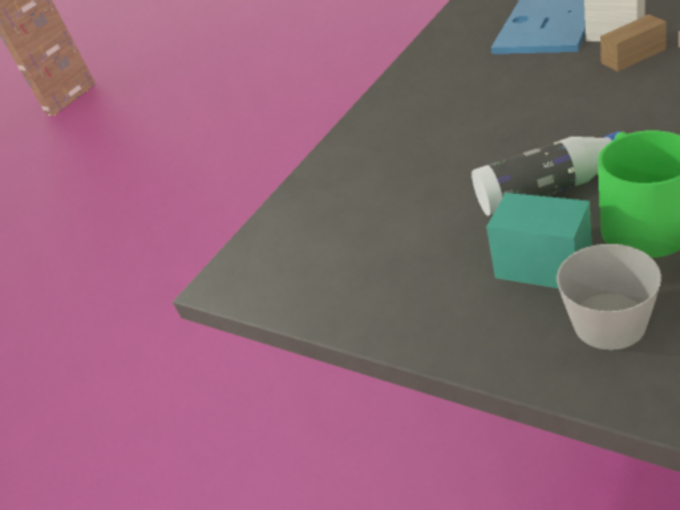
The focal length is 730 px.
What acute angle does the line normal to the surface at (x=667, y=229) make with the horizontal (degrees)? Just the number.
0
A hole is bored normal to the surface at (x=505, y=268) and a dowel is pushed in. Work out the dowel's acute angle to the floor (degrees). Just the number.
0
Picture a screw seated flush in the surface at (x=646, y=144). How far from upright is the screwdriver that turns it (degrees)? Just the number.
90
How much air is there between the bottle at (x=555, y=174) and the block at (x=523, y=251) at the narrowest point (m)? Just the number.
0.038
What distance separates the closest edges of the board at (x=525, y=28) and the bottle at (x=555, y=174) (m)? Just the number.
0.256
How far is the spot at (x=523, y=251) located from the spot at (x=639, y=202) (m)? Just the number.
0.107
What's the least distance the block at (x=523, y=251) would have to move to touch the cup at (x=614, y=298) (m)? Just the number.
0.008
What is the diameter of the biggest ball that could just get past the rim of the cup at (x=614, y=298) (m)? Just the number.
0.078
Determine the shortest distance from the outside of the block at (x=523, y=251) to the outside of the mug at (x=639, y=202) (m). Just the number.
0.019
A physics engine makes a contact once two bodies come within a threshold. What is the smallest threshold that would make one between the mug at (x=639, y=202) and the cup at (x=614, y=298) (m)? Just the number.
0.048
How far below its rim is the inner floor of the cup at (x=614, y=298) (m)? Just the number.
0.050
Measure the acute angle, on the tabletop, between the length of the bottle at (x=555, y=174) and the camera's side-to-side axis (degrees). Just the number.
12
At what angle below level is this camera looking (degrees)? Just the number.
39
